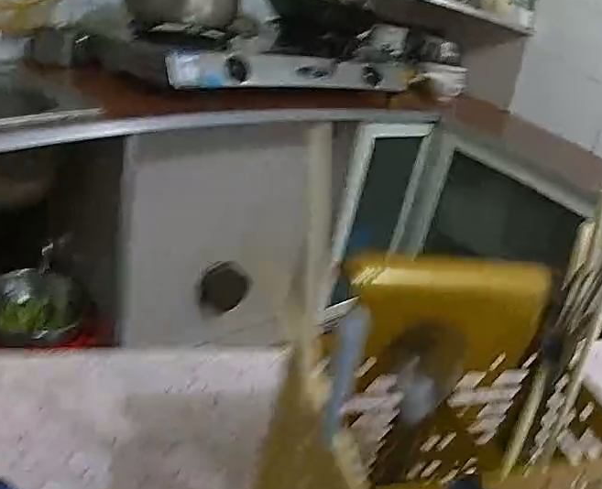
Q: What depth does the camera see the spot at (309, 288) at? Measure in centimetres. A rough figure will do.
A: It's roughly 20 cm from the lens.
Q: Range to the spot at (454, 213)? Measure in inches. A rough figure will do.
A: The camera is 61 in from the spot at (454, 213).
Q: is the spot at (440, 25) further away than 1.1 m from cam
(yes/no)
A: Yes
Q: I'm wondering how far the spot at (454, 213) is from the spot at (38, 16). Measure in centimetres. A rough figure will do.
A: Roughly 117 cm in a straight line.
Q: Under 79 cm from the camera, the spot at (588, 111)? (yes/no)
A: No
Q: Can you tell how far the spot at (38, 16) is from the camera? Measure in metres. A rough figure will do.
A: The depth is 1.14 m.
